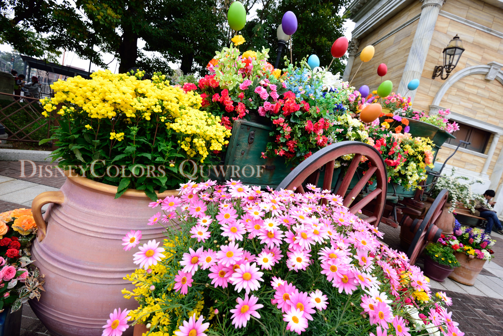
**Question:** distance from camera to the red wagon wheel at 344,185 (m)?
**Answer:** 1.848 meters

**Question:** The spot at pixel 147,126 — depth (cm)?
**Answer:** 143.0 centimeters

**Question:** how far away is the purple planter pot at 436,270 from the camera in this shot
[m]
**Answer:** 3.071 meters

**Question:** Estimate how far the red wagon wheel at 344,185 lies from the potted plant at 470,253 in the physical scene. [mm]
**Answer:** 2427 millimeters

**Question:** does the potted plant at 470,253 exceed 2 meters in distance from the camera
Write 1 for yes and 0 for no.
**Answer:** 1

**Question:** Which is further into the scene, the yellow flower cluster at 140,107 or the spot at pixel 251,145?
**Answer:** the spot at pixel 251,145

